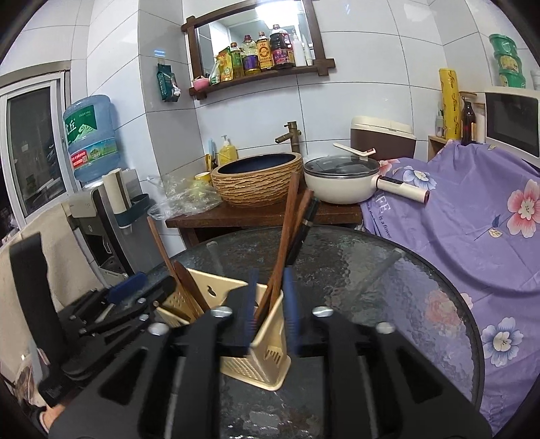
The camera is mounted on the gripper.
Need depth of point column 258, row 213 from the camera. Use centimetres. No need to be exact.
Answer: 74 centimetres
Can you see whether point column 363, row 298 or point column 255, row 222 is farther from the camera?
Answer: point column 255, row 222
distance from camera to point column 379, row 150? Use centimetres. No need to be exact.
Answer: 71 centimetres
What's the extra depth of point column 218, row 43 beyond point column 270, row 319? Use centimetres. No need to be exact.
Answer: 66 centimetres
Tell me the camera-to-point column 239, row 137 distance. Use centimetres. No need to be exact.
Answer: 107 centimetres
